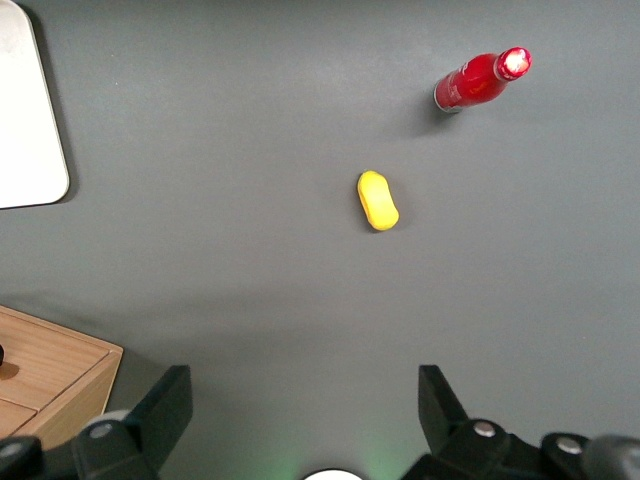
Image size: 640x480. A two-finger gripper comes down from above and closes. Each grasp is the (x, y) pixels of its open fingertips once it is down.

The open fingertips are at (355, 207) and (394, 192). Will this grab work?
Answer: Yes

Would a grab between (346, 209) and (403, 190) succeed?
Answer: Yes

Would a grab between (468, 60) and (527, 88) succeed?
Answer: Yes

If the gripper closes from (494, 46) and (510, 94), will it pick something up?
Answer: Yes

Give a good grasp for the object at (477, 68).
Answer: [[472, 49], [526, 92]]

